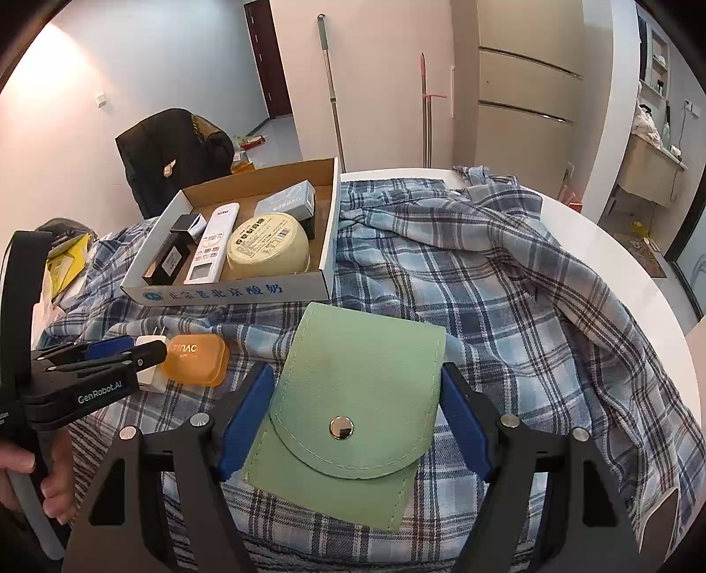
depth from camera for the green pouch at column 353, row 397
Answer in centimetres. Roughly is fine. The green pouch at column 353, row 397 sits about 10 centimetres away.
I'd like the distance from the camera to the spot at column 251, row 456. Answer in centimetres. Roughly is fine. Around 9 centimetres.
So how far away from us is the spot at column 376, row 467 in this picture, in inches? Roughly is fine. Approximately 3 inches.
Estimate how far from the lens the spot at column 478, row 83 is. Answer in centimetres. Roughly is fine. 75 centimetres from the camera.
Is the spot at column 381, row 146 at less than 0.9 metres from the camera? Nope.
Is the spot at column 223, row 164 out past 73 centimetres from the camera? Yep.
